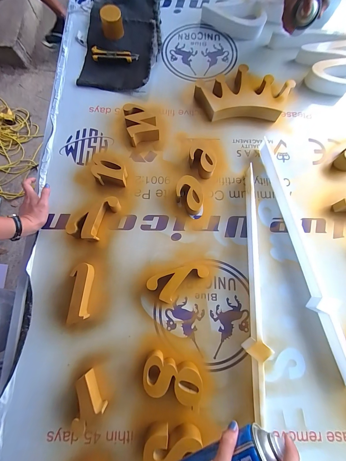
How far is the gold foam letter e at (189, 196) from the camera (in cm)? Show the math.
Edges: (191, 176), (191, 217)
Real span ≈ 10.4 cm
Span in pixels = 217 − 176 = 41 px
Focal length ≈ 210 px
Distance from the camera = focal length × real span / span in pixels = 210 × 10.4 / 41 = 53.3 cm
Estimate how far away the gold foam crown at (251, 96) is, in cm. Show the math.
Edges: (195, 86), (295, 86)
Real span ≈ 29.1 cm
Span in pixels = 295 − 195 = 100 px
Distance from the camera = focal length × real span / span in pixels = 210 × 29.1 / 100 = 61.1 cm
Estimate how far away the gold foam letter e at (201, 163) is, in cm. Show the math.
Edges: (203, 146), (203, 179)
Real span ≈ 8.8 cm
Span in pixels = 179 − 146 = 33 px
Distance from the camera = focal length × real span / span in pixels = 210 × 8.8 / 33 = 56.0 cm
